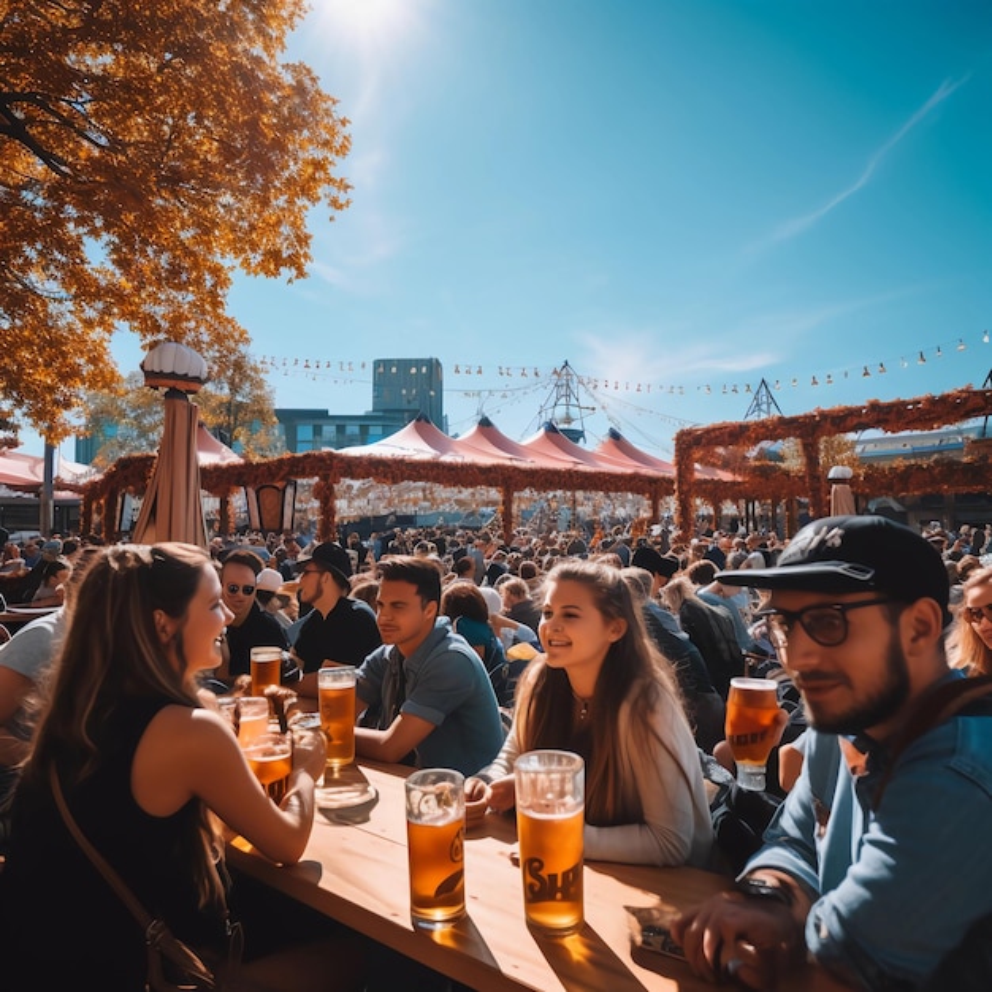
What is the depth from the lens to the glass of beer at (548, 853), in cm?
114.8
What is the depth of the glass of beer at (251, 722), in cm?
182.0
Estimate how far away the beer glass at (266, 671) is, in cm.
267.8
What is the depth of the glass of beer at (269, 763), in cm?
164.8
